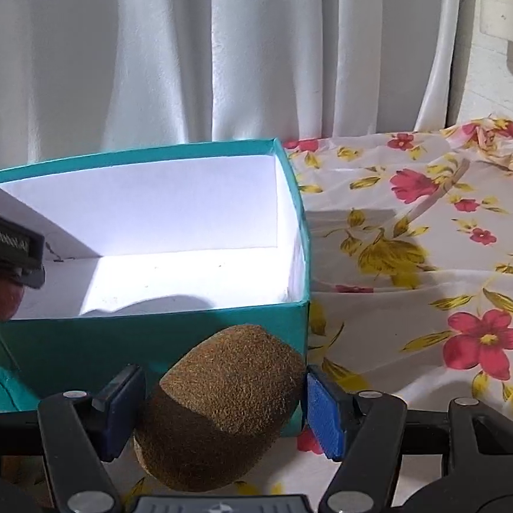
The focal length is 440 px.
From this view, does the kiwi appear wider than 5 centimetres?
No.
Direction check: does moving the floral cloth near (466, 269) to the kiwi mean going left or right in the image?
Left.
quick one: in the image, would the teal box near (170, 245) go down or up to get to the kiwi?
Down.
